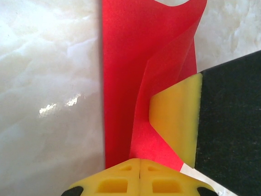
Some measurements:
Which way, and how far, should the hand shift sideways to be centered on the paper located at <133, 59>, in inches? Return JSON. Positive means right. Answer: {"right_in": -0.2}
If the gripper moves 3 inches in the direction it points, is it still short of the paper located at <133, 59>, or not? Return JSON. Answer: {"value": false}
